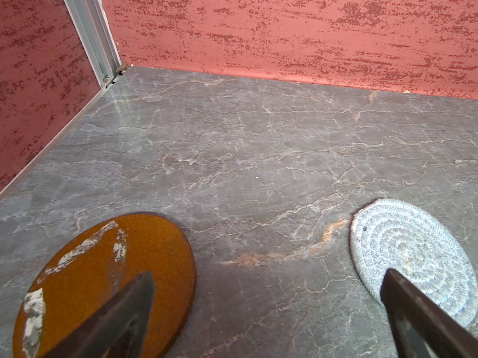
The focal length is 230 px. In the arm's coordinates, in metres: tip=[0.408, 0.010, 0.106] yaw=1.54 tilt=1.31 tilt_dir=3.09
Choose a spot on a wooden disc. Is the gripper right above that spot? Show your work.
Wooden disc: pixel (131, 244)
Where the gripper would land: (254, 342)
Gap right in the picture ≈ -0.101 m
Gap up in the picture ≈ 0.057 m
Picture right, in the arm's axes = (cos(yaw), sin(yaw)) = (cos(1.54), sin(1.54)) = (0.031, 1.000)
Picture up, in the arm's axes = (-sin(yaw), cos(yaw)) = (-1.000, 0.031)
Move = gap right × picture right + gap up × picture up = -0.101 × (0.031, 1.000) + 0.057 × (-1.000, 0.031) = (-0.060, -0.099) m
Goal = tip + move = (0.408, 0.010) + (-0.060, -0.099) = (0.348, -0.089) m
Distance to move = √((-0.060)² + (-0.099)²) = 0.116 m
Lined up (within 0.02 m)? 0.116 ≥ 0.02, so no
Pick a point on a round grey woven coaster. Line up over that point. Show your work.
Round grey woven coaster: pixel (398, 239)
Where the gripper would land: (254, 342)
Gap right in the picture ≈ 0.132 m
Gap up in the picture ≈ 0.073 m
Picture right, in the arm's axes = (cos(yaw), sin(yaw)) = (cos(1.54), sin(1.54)) = (0.031, 1.000)
Picture up, in the arm's axes = (-sin(yaw), cos(yaw)) = (-1.000, 0.031)
Move = gap right × picture right + gap up × picture up = 0.132 × (0.031, 1.000) + 0.073 × (-1.000, 0.031) = (-0.069, 0.134) m
Goal = tip + move = (0.408, 0.010) + (-0.069, 0.134) = (0.339, 0.144) m
Distance to move = √((-0.069)² + 0.134²) = 0.151 m
Lined up already (within 0.02 m)? 0.151 ≥ 0.02, so no
